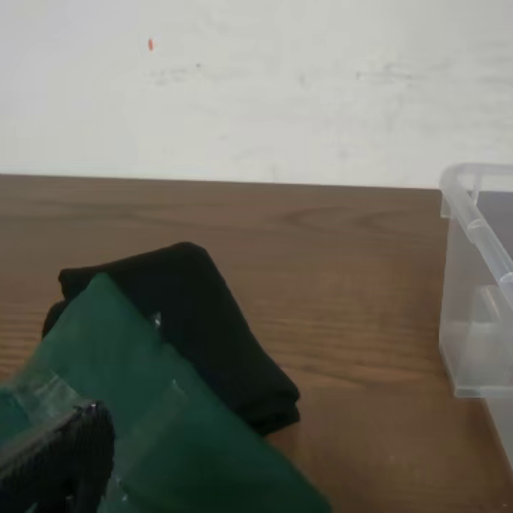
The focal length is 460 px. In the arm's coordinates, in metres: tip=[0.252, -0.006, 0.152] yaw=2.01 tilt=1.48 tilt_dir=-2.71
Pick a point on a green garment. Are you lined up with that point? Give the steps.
Green garment: at (150, 426)
Spot straight below the gripper: below the image
Gap right in the image: about -0.075 m
Gap up in the image: about 0.080 m
Image right, in the arm's axes = (cos(yaw), sin(yaw)) = (cos(2.01), sin(2.01)) = (-0.425, 0.905)
Image up, in the arm's axes = (-sin(yaw), cos(yaw)) = (-0.905, -0.425)
Move = gap right * image right + gap up * image up = -0.075 * (-0.425, 0.905) + 0.080 * (-0.905, -0.425) = (-0.041, -0.102) m
Goal = tip + move = (0.252, -0.006) + (-0.041, -0.102) = (0.211, -0.108) m
Distance to move = sqrt((-0.041)^2 + (-0.102)^2) = 0.110 m
Lined up (within 0.02 m)? 0.110 >= 0.02, so no
